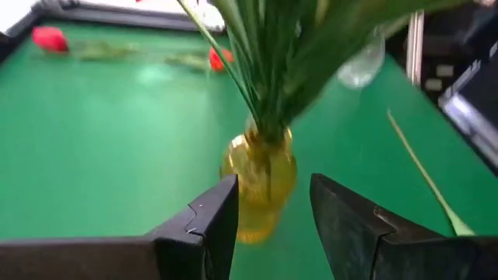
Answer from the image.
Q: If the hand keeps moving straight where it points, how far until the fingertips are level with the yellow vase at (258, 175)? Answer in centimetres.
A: ~7.1 cm
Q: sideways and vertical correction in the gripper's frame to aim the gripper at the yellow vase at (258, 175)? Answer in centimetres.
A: left 0.5 cm / down 3.2 cm
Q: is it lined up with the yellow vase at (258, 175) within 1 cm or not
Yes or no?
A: no
